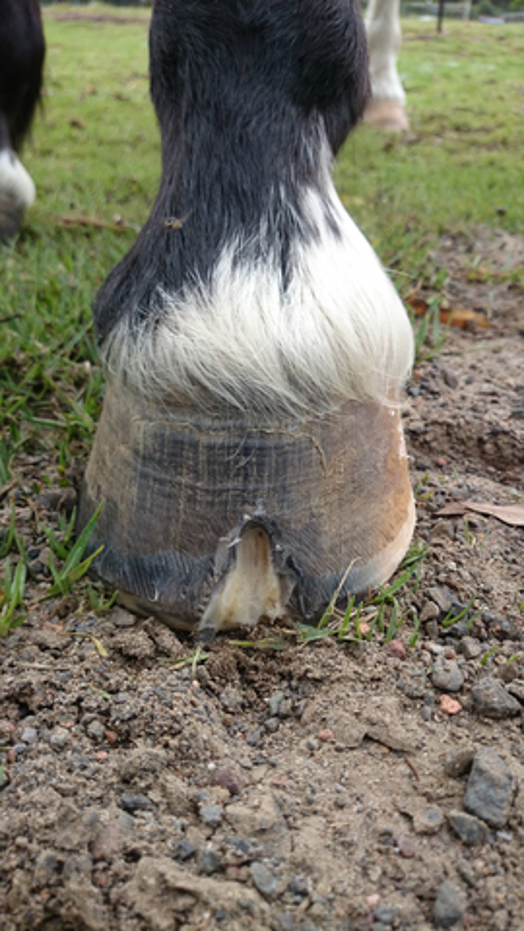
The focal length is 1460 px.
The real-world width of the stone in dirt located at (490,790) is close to 1.7 cm.
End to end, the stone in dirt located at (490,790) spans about 2.7 cm.
